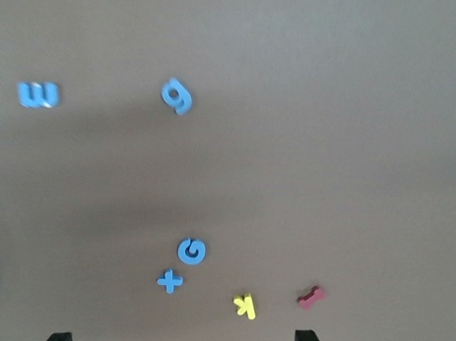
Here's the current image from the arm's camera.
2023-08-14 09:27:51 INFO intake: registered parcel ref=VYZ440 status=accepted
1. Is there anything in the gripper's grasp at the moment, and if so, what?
Nothing that can be seen
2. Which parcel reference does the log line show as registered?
The registered parcel reference is VYZ440.
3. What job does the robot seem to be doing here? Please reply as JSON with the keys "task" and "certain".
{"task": "picking up or arranging small coloured letter and symbol pieces", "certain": false}
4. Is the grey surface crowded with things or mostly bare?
The grey surface is mostly bare.
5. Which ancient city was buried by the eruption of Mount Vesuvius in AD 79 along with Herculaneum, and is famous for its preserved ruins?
Pompeii
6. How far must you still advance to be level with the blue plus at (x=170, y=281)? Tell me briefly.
29.2 centimetres or so.
